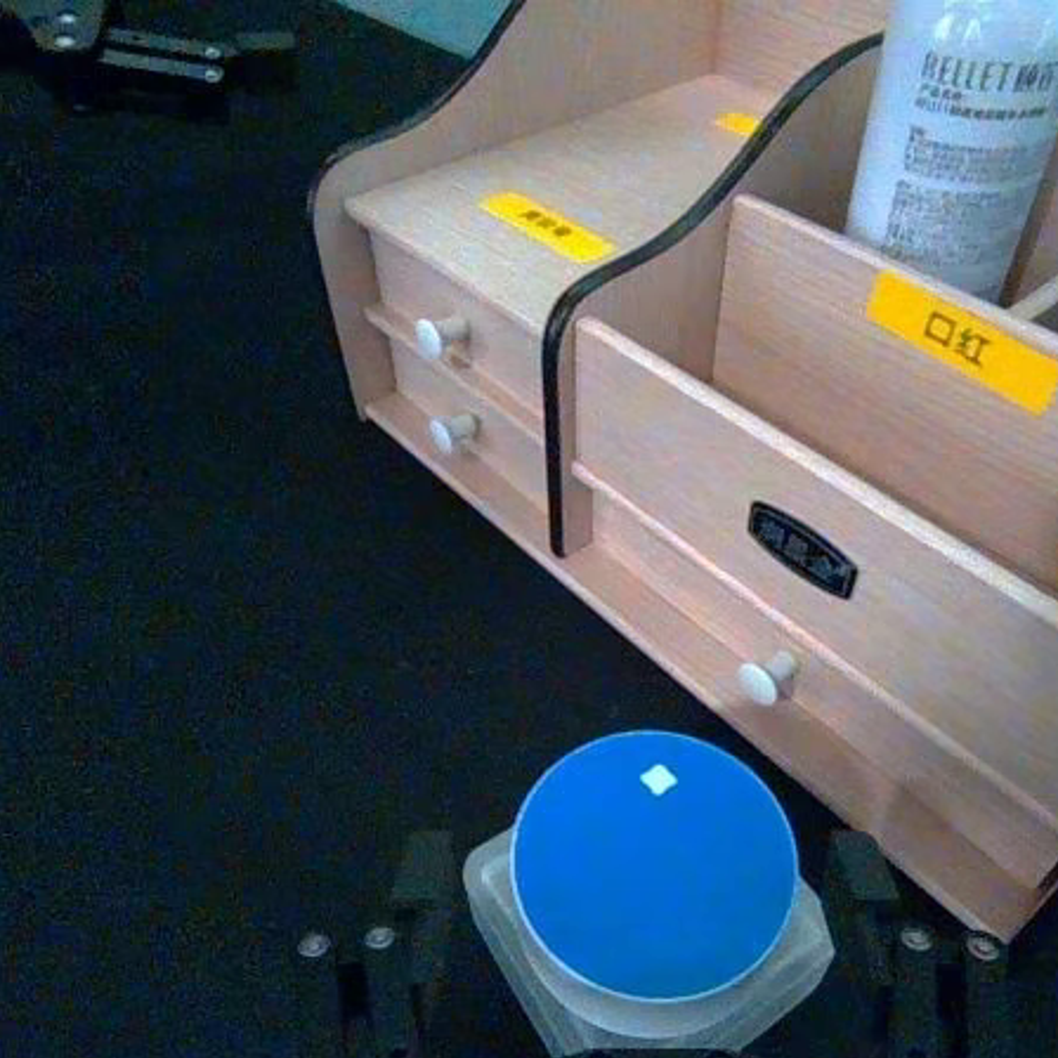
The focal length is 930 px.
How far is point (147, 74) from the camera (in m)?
0.291
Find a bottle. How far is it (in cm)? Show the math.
Pixel: (976, 81)
Edges: (874, 92), (1050, 153)
Size in pixels = √((1050 − 874)² + (153 − 92)²) = 186 px
Physical size ≈ 4.4 cm
Distance = focal length × physical size ÷ size in pixels = 930 × 4.4 ÷ 186 = 22.0 cm
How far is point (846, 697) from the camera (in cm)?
23.3
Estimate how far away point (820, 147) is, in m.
0.263
